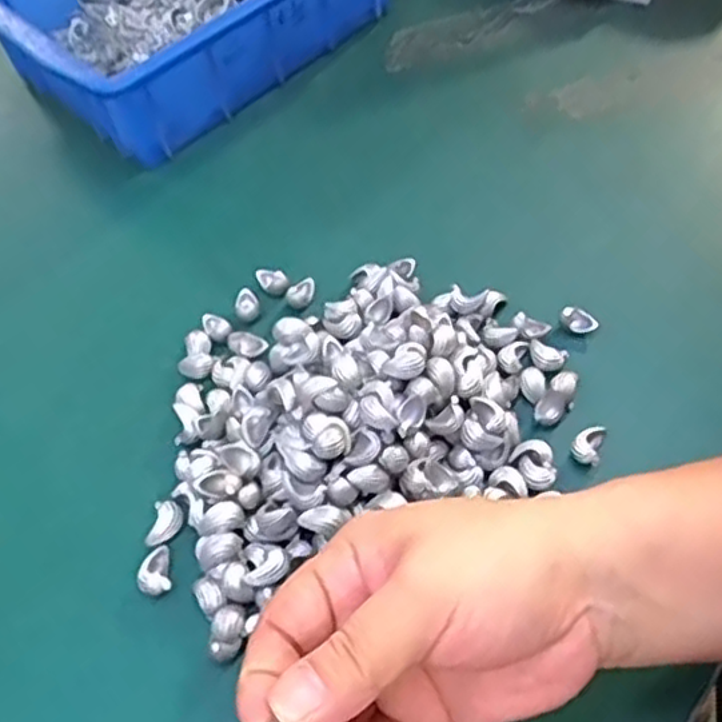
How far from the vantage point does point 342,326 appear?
403 mm

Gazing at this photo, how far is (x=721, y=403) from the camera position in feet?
1.278

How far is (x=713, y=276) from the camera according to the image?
419mm

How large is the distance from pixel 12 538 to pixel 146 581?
71mm

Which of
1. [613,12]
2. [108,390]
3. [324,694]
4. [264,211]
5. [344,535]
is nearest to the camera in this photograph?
[324,694]

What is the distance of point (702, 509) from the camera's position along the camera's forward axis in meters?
0.255

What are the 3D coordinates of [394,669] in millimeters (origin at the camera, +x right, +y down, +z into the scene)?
(10, 86, 232)

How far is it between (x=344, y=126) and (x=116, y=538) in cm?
28.9

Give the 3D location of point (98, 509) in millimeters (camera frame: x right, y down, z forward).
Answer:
(-119, 67, 381)

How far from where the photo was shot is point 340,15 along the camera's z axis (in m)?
0.529

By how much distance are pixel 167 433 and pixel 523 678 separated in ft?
0.711

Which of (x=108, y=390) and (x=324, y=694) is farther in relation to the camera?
(x=108, y=390)

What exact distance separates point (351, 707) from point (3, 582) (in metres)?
0.202

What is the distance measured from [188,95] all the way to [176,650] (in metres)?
0.313

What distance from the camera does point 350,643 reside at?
0.234 metres

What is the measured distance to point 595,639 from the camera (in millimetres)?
246

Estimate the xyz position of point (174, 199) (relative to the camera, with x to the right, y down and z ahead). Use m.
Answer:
(-0.111, -0.097, 0.484)

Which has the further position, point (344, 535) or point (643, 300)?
point (643, 300)

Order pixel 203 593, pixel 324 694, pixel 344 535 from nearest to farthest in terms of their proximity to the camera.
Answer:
pixel 324 694, pixel 344 535, pixel 203 593

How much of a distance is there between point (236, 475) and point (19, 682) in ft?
0.380

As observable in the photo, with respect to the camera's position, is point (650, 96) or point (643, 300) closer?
point (643, 300)

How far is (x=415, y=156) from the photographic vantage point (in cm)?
50.5

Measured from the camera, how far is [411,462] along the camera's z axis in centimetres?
35.8
